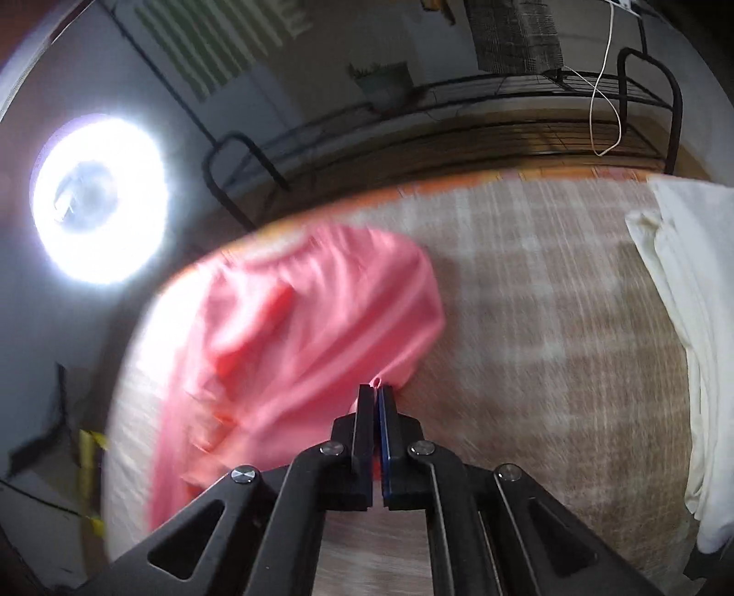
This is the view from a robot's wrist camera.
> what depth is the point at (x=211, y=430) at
Somewhere near 17.6 centimeters.
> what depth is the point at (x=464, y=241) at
Somewhere near 17.5 centimeters.
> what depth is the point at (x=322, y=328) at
Somewhere near 18.5 centimeters.
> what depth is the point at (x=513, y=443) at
Somewhere near 10.8 centimeters.
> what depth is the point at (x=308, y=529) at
Somewhere near 4.9 centimeters.
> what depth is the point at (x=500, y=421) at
Somewhere near 11.6 centimeters.
